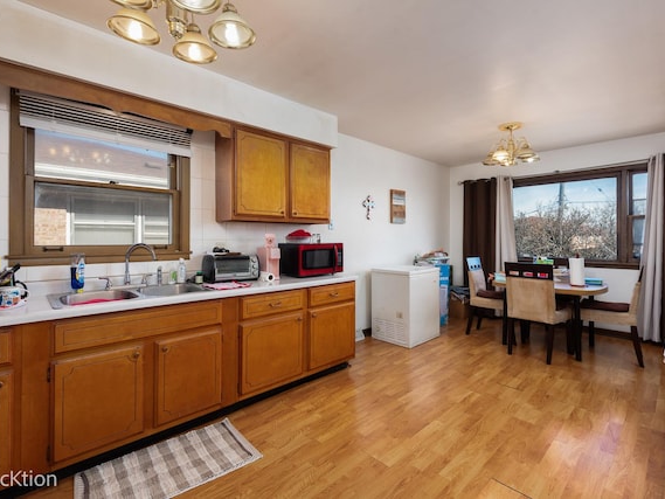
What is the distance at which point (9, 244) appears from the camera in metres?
1.97

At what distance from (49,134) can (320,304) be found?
2.24 meters

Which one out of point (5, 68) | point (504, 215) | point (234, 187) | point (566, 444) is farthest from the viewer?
point (504, 215)

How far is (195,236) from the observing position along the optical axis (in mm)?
2763

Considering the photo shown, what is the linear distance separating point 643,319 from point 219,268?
477 centimetres

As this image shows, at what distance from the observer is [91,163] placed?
2325 mm

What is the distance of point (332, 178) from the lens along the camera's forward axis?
3.84 metres

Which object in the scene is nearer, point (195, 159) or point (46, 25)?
point (46, 25)

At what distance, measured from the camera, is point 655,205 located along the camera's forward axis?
3881 millimetres

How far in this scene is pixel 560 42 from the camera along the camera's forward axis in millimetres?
2124

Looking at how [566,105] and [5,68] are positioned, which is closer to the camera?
[5,68]

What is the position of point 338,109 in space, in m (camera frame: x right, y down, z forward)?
(0.05, -1.33, 3.21)

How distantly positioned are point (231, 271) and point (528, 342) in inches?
138

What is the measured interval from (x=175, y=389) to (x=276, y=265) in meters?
1.18

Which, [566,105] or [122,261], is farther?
[566,105]

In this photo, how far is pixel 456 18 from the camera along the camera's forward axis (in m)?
1.90

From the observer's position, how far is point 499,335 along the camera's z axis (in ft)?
14.0

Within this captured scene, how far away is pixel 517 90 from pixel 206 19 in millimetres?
2401

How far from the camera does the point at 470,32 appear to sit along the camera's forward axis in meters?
2.03

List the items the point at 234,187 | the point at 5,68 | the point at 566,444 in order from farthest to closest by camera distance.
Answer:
the point at 234,187 > the point at 566,444 > the point at 5,68

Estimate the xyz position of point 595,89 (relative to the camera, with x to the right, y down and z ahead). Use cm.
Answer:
(213, -130, 278)

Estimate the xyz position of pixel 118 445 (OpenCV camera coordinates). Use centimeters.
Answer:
(-120, 110, 188)

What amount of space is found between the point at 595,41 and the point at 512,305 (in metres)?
2.44
